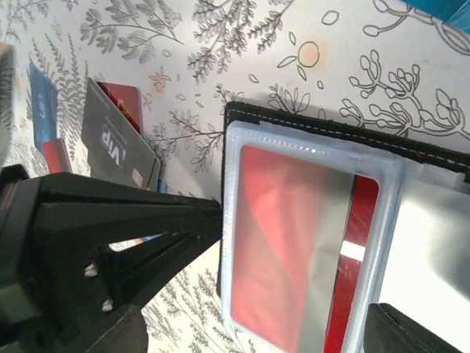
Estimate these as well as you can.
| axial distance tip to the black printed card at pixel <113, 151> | 15.2 cm |
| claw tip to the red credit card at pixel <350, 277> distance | 4.2 cm |
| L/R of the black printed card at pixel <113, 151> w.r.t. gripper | left |
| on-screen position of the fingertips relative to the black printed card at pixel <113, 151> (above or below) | below |
